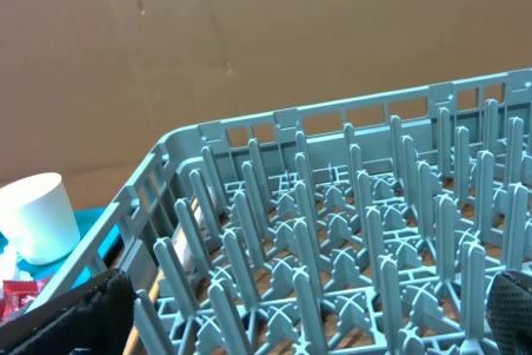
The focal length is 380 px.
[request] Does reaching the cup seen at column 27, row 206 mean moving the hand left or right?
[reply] left
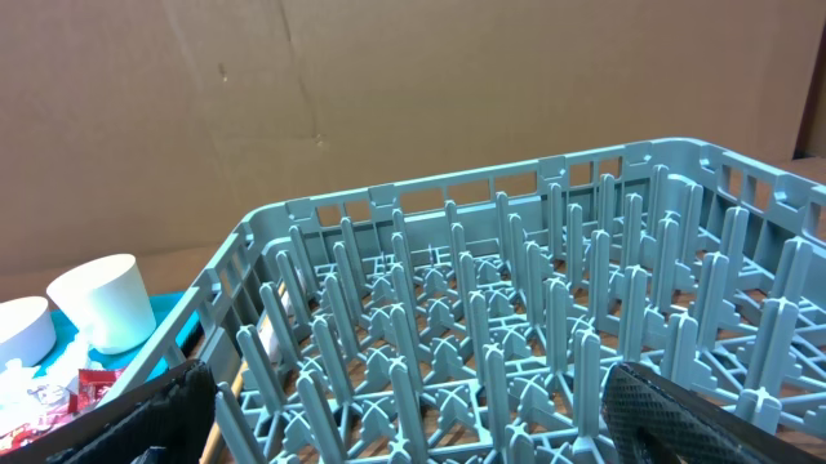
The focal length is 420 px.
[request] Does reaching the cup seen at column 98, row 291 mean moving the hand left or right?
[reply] left
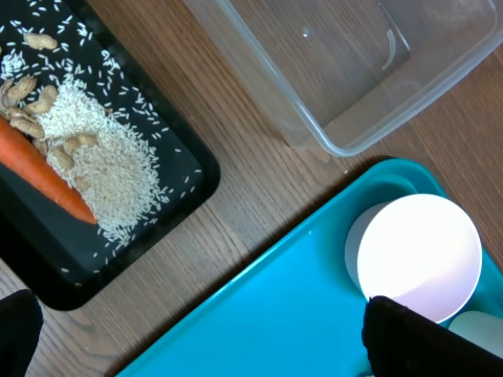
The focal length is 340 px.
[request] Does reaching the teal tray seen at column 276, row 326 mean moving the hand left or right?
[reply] right
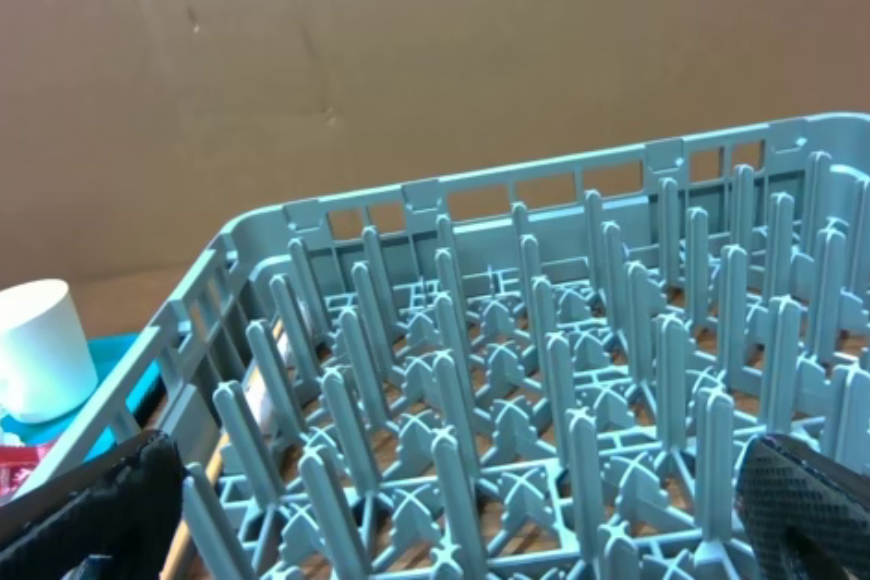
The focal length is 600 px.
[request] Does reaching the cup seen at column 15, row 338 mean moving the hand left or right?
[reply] left
